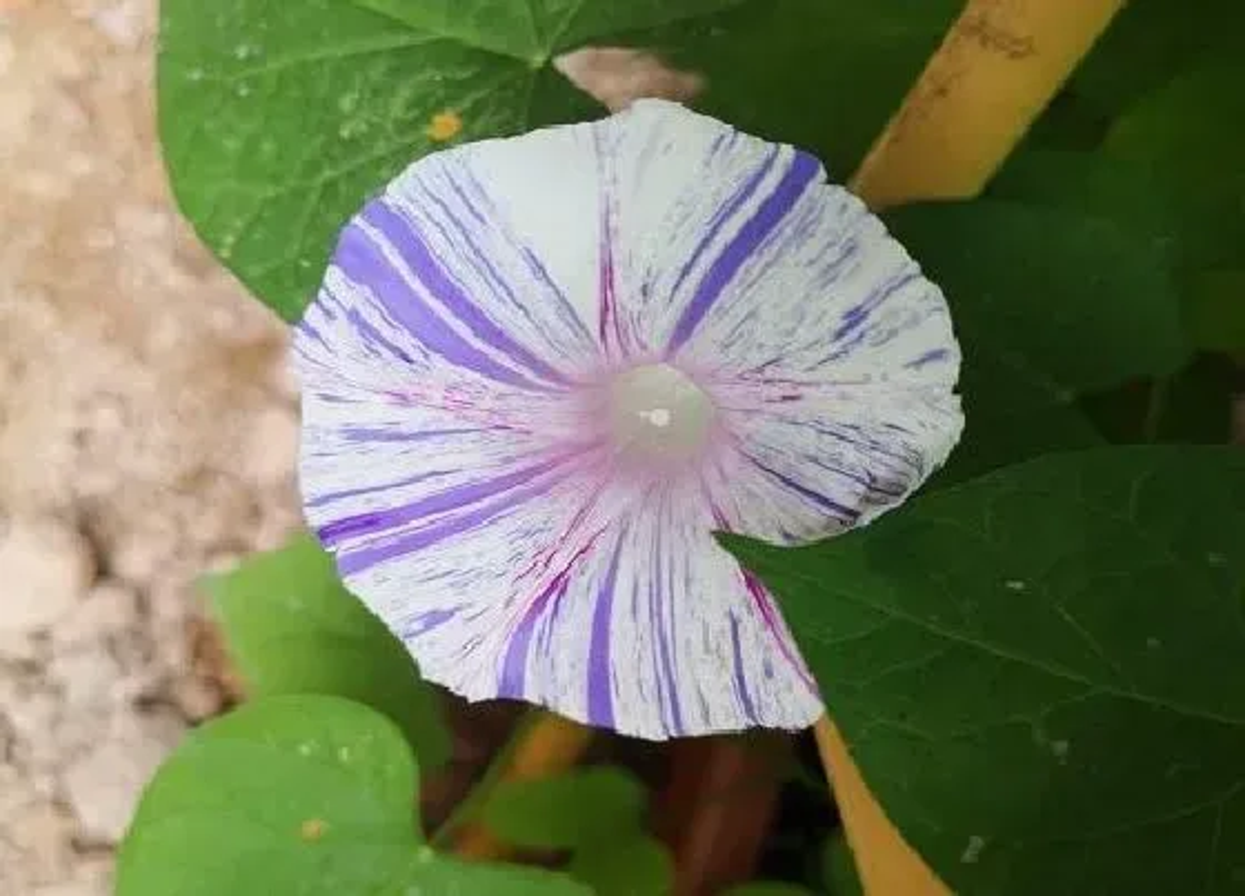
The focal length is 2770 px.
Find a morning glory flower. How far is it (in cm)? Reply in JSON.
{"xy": [610, 407], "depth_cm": 25.6}
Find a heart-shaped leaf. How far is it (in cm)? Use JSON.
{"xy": [321, 641], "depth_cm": 31.6}
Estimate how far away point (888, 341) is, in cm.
24.3
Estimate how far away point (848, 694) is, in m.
0.243
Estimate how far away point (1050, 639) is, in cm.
24.4
